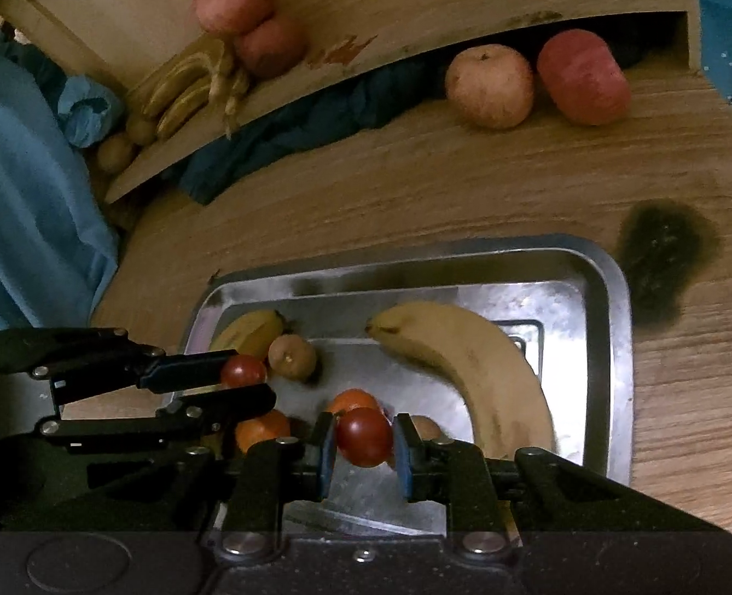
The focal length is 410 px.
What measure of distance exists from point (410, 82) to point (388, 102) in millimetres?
27

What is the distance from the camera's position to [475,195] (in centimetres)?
25.1

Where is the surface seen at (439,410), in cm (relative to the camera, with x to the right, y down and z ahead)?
(3.7, 5.7, 19.8)

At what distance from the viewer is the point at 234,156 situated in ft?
1.233

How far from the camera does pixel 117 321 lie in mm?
410

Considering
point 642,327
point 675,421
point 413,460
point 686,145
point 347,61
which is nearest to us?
point 413,460

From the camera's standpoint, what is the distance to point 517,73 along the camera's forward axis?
0.222 m

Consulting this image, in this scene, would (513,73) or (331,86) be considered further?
(331,86)

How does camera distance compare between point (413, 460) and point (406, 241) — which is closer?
point (413, 460)

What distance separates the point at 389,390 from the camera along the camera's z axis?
0.712ft

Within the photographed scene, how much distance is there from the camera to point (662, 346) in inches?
6.13

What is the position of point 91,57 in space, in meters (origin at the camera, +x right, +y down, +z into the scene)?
(-0.353, -0.321, 0.374)

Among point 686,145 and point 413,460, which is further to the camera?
point 686,145

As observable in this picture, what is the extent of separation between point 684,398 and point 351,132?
0.319 m

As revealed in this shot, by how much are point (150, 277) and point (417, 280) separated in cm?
32.3

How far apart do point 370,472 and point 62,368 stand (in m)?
0.162

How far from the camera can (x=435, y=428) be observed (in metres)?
0.179

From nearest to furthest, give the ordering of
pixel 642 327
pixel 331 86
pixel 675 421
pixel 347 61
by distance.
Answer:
pixel 675 421 < pixel 642 327 < pixel 347 61 < pixel 331 86

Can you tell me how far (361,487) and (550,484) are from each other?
0.478 ft

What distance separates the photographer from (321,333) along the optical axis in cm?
25.7

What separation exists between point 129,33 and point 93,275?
319 mm

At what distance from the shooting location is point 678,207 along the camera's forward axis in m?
0.178

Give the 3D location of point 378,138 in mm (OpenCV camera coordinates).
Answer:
(10, -134, 327)
